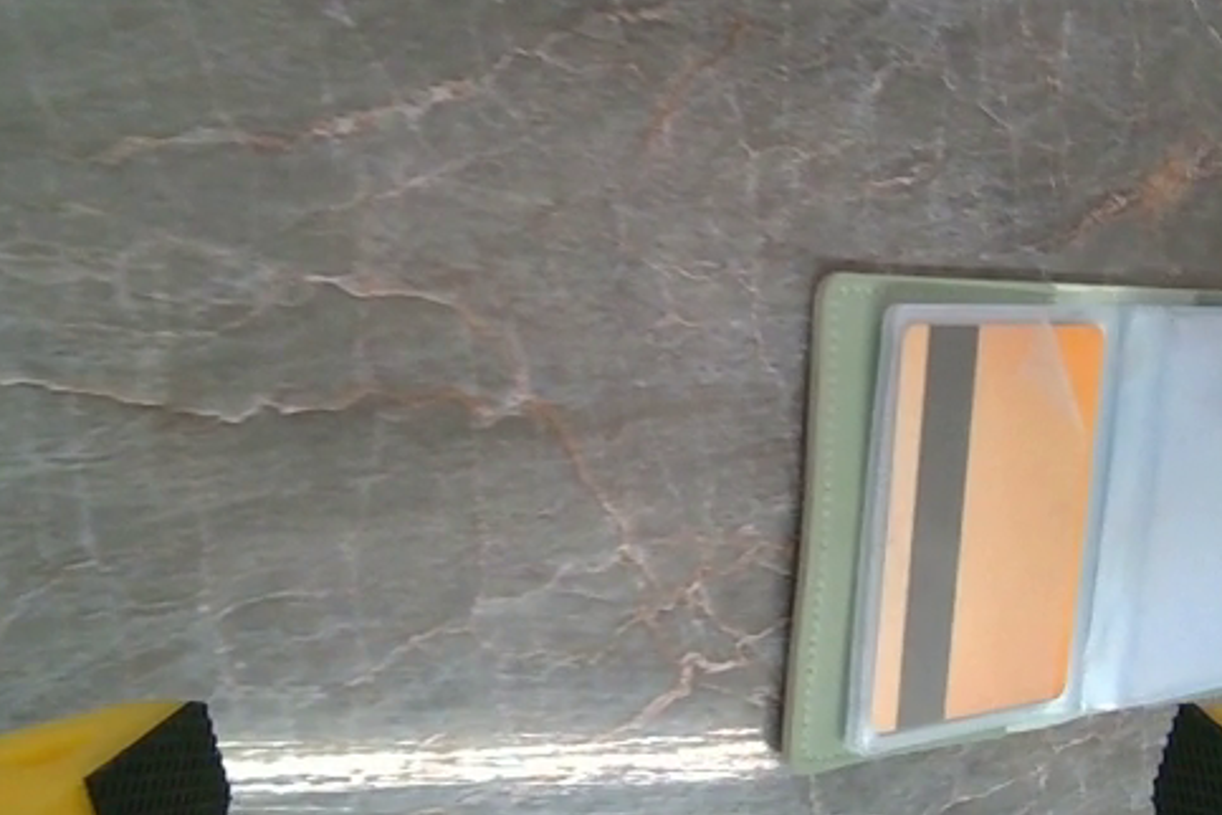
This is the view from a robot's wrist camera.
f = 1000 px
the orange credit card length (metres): 0.09
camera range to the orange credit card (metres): 0.21
